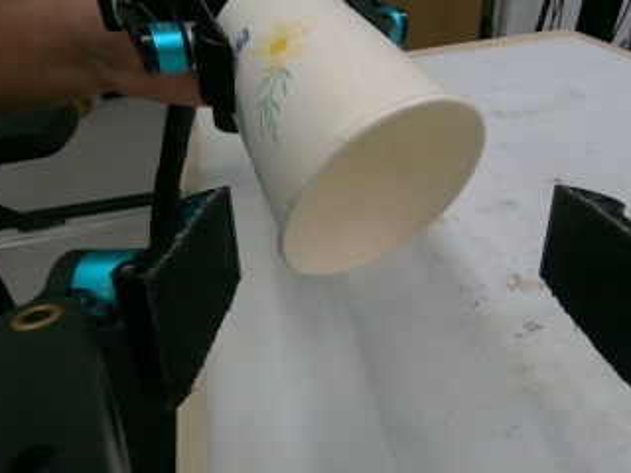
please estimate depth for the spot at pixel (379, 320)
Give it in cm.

22.4

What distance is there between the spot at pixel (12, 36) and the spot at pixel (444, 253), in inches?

11.1

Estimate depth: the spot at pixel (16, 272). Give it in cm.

125.2

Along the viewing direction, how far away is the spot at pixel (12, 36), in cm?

26.3

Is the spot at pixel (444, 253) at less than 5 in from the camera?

No

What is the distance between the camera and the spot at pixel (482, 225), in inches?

10.7

